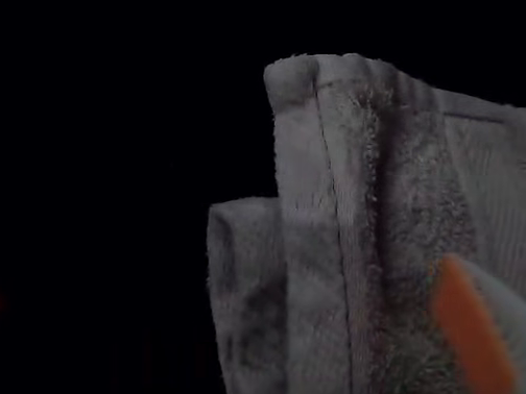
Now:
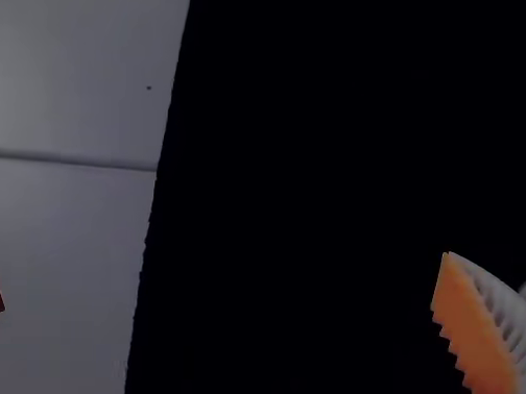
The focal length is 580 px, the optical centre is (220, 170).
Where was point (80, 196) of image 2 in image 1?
out of view
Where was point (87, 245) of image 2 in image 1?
out of view
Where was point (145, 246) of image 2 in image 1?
out of view
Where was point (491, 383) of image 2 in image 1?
on the gripper
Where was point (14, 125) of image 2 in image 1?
out of view
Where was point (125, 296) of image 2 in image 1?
out of view
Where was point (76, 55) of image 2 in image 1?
out of view
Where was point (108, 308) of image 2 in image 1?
out of view
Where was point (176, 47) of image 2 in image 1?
out of view
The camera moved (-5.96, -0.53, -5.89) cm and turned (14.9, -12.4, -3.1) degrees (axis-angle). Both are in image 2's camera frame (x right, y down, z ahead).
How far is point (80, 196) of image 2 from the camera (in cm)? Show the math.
Same point in image 1: out of view, so can't triangulate
Depth by eye ≈ 23.7 cm
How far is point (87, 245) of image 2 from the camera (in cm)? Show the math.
Same point in image 1: out of view, so can't triangulate
Depth by eye ≈ 22.6 cm
